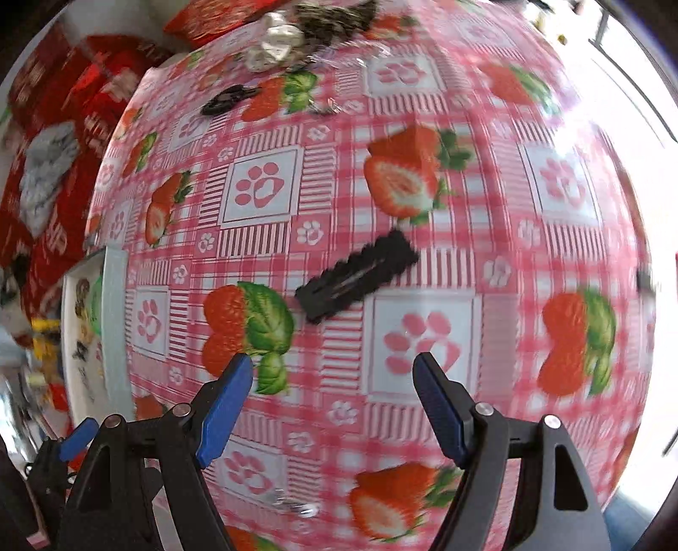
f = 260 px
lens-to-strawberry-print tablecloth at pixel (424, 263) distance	15.9 centimetres
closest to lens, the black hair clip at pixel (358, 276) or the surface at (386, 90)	the black hair clip at pixel (358, 276)
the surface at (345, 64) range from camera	21.3 centimetres
